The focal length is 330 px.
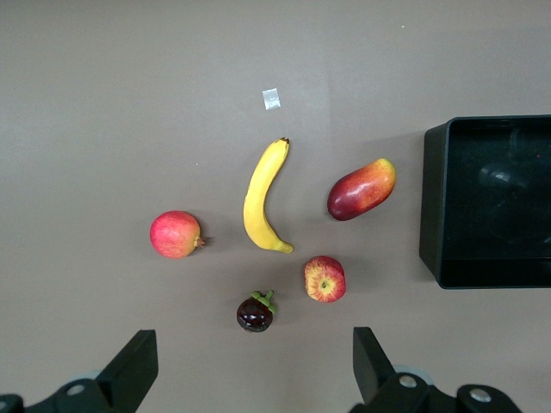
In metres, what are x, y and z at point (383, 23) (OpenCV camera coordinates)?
(0.161, -0.284, 0.504)

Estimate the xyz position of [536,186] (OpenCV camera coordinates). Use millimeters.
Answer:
(419, -39, 535)

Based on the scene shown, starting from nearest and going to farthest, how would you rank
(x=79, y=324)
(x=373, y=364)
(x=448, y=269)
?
(x=373, y=364) → (x=448, y=269) → (x=79, y=324)

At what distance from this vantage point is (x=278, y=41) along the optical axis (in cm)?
51.6

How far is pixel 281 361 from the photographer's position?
0.61m

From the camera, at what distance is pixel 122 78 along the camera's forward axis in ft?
1.76

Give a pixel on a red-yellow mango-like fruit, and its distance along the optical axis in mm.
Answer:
[361,189], 492 mm

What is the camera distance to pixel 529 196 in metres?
0.54

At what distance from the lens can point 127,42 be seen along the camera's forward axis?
1.723ft

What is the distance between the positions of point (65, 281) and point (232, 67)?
0.48 meters

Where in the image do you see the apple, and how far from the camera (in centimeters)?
(325,278), 52.0 centimeters

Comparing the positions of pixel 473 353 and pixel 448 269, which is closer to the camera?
pixel 448 269

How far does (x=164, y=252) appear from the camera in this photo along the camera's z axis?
52.6 centimetres

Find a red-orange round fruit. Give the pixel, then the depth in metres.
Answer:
(176, 235), 0.514 metres

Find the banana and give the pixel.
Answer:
[262,200]

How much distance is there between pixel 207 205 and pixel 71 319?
0.34m

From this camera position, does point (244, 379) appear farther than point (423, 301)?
Yes

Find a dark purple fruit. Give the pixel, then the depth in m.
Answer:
(255, 313), 0.548 m

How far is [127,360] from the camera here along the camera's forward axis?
0.400ft

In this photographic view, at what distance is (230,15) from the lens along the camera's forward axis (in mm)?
512

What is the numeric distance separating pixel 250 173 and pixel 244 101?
0.12 meters

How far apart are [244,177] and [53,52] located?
1.199ft
